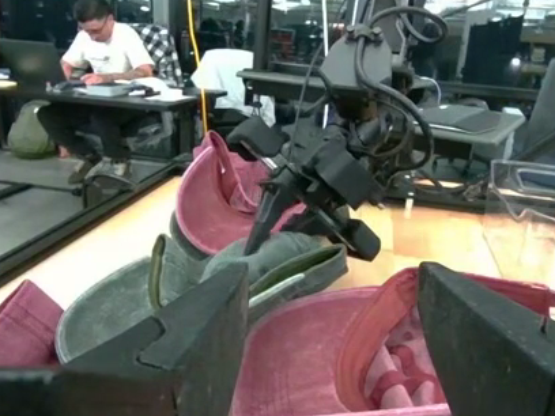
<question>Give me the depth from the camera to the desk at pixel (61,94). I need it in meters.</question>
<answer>2.38</answer>
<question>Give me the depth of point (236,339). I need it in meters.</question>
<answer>0.09</answer>
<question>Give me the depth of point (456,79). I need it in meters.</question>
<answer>3.96</answer>
